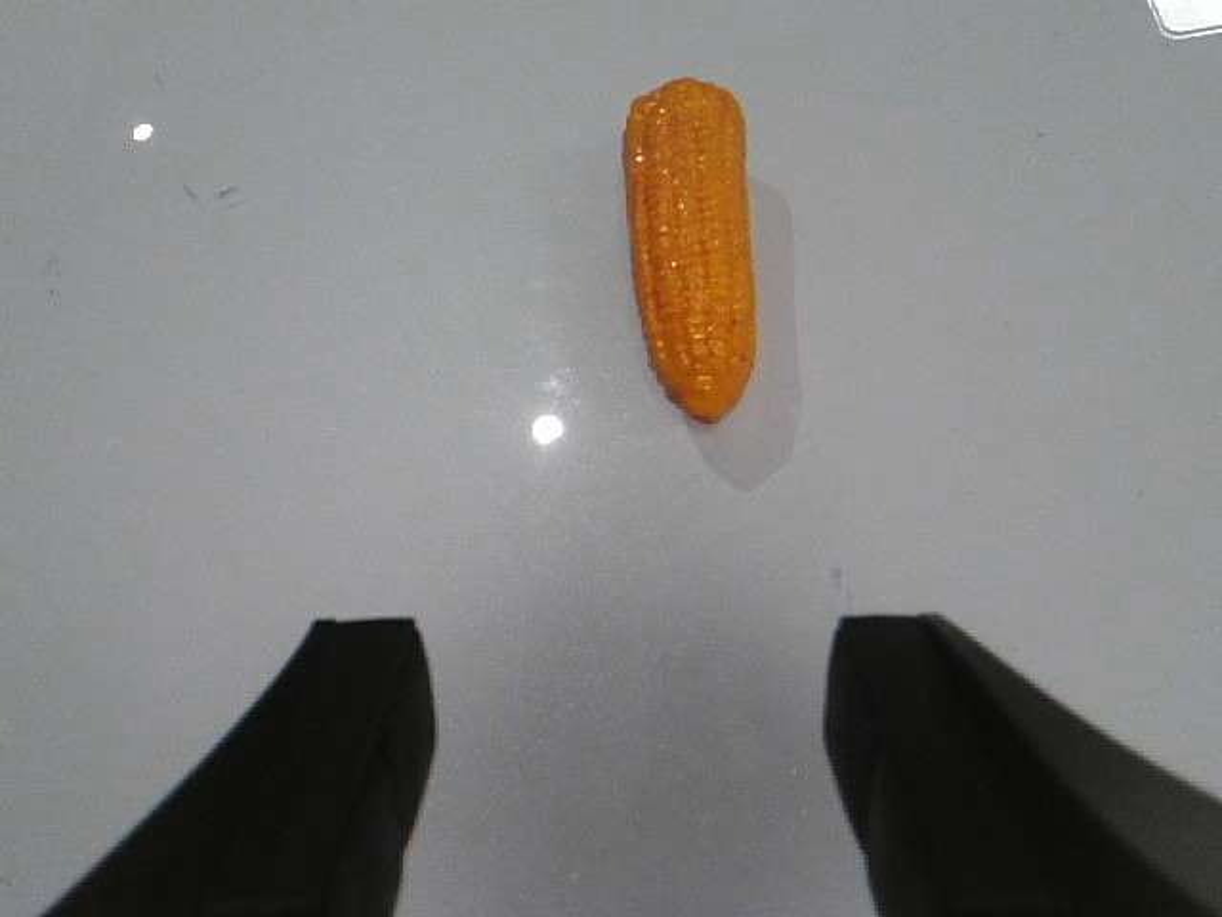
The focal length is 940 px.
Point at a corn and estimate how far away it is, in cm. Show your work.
Position in the image: (684, 134)
Opposite edges: (632, 254), (752, 246)
Span in the image = √((752 − 632)² + (254 − 246)²) = 120 px
Real span ≈ 4.2 cm
Depth = focal length × real span / span in the image = 940 × 4.2 / 120 = 32.9 cm
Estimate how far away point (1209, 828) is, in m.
0.072
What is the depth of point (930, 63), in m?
0.380
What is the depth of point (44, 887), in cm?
30.4
